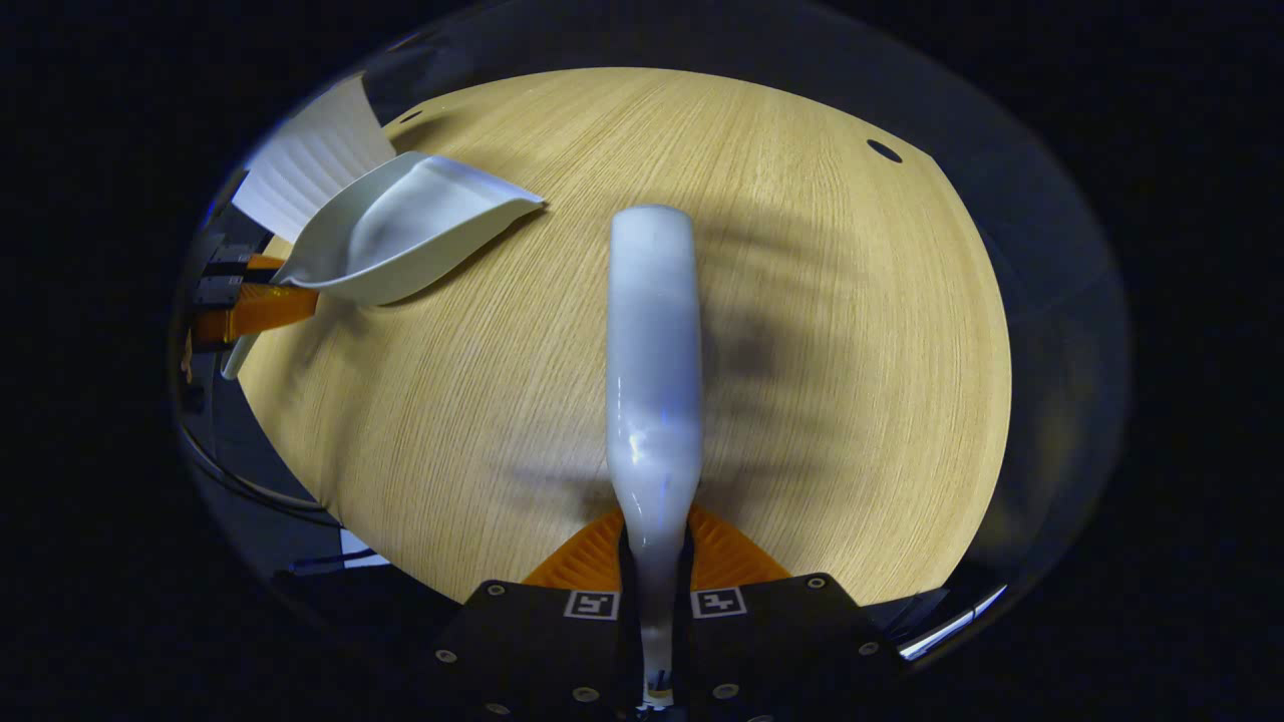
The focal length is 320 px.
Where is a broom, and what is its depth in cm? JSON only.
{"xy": [652, 350], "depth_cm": 11.9}
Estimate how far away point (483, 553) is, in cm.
13.6
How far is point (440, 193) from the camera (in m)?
0.194
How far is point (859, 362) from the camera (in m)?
0.158
